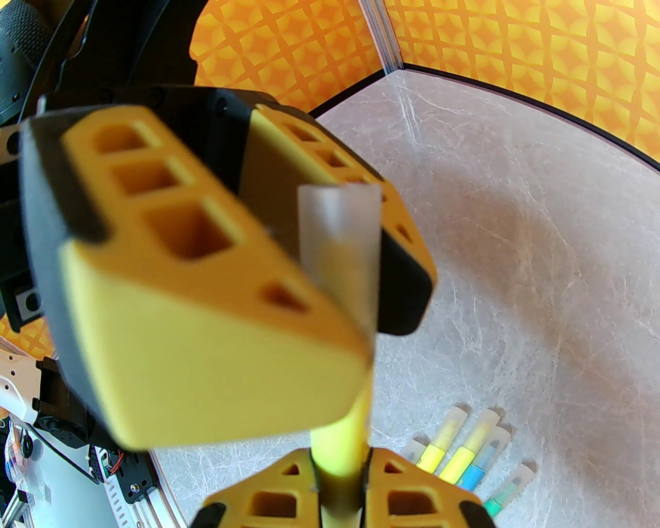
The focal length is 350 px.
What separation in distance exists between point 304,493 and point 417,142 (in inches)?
18.31

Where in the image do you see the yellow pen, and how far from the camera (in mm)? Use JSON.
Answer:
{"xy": [341, 433], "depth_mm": 72}

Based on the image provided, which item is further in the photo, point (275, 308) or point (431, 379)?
point (431, 379)

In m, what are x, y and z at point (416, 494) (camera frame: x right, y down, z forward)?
(0.019, 0.048, 0.066)

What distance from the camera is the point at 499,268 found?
1.002ft

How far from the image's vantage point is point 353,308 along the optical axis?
64 mm

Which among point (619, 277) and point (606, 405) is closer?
point (606, 405)

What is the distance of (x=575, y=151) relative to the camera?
342mm

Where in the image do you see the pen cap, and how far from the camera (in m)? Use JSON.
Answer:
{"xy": [340, 242], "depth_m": 0.059}

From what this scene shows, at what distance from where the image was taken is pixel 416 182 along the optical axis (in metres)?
0.402

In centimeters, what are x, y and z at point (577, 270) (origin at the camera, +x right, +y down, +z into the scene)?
(23.5, -1.3, 27.1)

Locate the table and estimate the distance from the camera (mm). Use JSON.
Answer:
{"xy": [516, 231], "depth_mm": 319}

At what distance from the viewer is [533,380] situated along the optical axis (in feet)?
0.792

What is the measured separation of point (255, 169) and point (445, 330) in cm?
25.2

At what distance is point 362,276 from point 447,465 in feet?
0.747

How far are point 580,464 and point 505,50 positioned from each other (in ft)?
1.865

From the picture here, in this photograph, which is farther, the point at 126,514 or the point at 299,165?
the point at 126,514

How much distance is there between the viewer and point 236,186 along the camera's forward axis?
0.089 m

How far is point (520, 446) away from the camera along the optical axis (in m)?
0.218

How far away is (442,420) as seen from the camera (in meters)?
0.255
